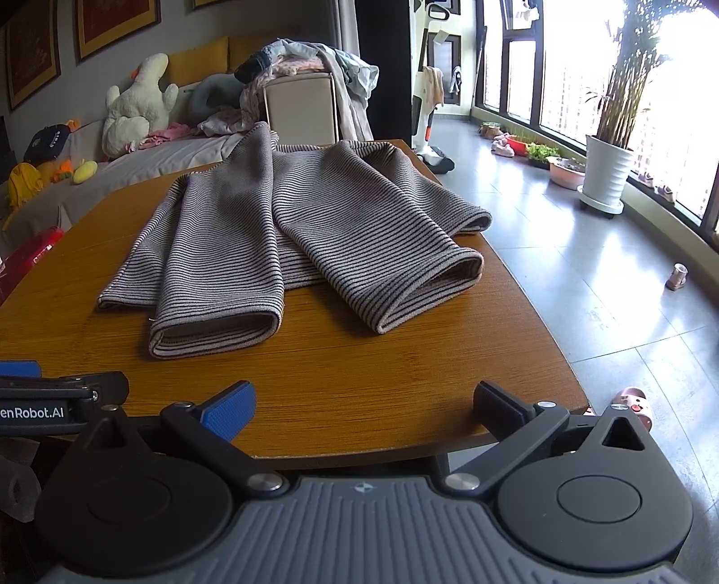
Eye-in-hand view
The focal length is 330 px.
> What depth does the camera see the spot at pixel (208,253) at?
It's roughly 0.245 meters from the lens.
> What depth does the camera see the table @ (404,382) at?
It's roughly 0.163 meters from the lens.
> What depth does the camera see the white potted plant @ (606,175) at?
It's roughly 1.358 meters from the lens.
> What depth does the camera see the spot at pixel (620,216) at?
It's roughly 1.490 meters from the lens.
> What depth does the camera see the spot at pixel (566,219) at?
It's roughly 1.461 meters from the lens.
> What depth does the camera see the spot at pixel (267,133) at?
It's roughly 0.378 meters from the lens.
